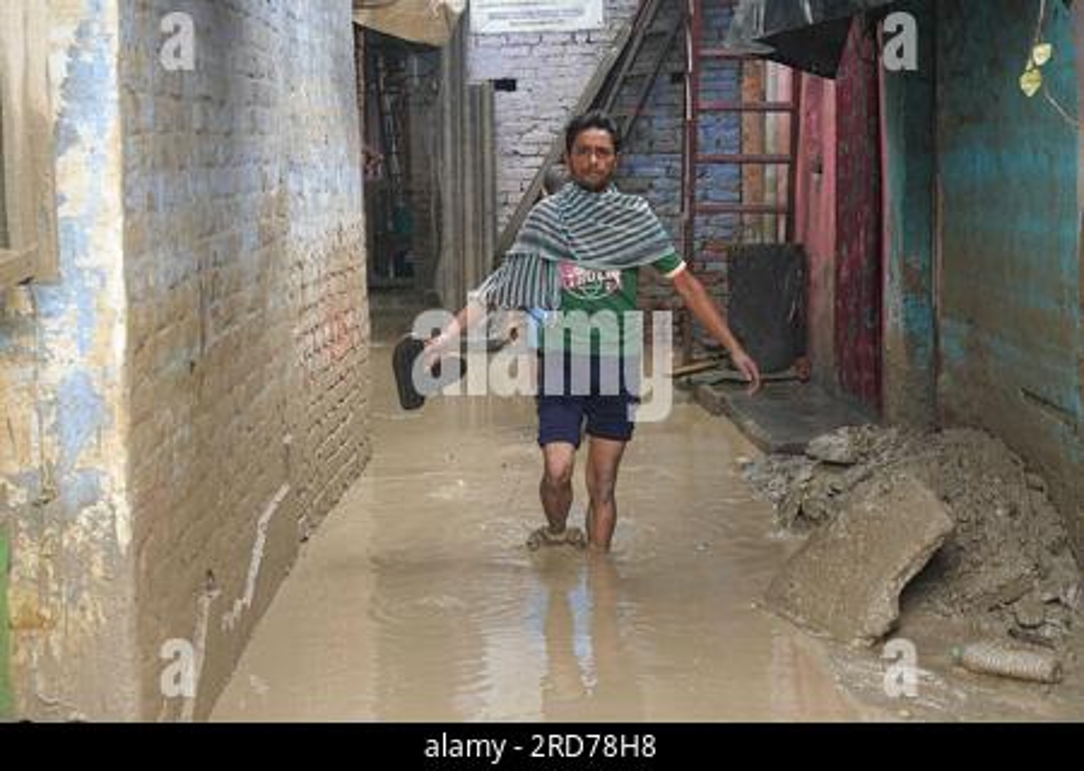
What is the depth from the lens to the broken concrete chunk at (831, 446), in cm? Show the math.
Opposite edges: (804, 449), (857, 450)
Physical span across the view ≈ 23.3 cm
Apparent span = sqrt((857 - 804)^2 + (450 - 449)^2) = 53 px
Focal length ≈ 1630 px
Depth = focal length * physical span / apparent span = 1630 * 23.3 / 53 = 716.6 cm
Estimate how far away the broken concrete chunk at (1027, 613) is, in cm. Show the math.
Opposite edges: (1013, 611), (1045, 611)
Physical span across the view ≈ 10.2 cm
Apparent span = 1045 - 1013 = 32 px
Depth = focal length * physical span / apparent span = 1630 * 10.2 / 32 = 519.6 cm
